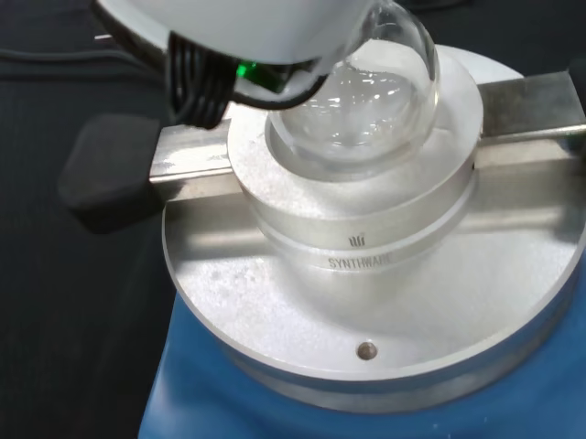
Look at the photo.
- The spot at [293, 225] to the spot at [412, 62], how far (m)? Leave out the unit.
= 0.056
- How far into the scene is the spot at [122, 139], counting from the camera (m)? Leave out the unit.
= 0.196
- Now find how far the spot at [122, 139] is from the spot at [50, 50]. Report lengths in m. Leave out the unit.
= 0.301
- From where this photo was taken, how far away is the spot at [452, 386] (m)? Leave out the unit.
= 0.168
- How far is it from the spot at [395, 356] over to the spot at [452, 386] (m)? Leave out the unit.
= 0.026
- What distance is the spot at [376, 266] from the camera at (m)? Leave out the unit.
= 0.170
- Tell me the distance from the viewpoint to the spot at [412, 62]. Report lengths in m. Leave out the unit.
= 0.149
